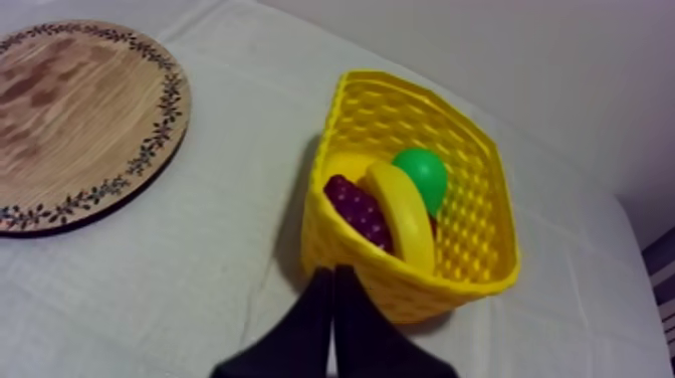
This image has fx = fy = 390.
So how far away from us is the yellow plastic lattice basket located at (457, 288) in this picture? Use cm. A rough figure will do. Digits only.
Answer:
24
Find the depth of the round green toy fruit located at (421, 174). Use cm. A rough figure will do. Digits only.
Answer:
39
depth from camera for the curved yellow toy banana located at (403, 216)
Use cm. A rough figure will do. Digits only.
Answer:
33
What's the z-distance of point (483, 47) from the camera? Use cm. A rough figure will do. Digits only.
Answer:
60
